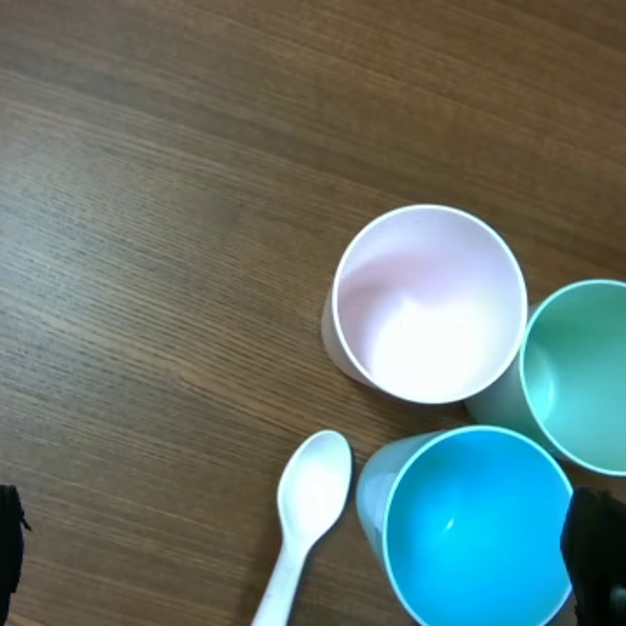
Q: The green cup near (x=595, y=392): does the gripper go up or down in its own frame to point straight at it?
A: down
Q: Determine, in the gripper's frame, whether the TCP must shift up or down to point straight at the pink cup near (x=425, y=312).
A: down
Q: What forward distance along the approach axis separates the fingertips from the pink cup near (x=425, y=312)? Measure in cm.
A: 18.9 cm
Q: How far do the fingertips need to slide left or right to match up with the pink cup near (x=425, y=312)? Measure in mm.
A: right: 66 mm
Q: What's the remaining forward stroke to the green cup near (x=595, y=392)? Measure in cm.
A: 15.4 cm
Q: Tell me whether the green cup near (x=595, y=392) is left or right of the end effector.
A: right
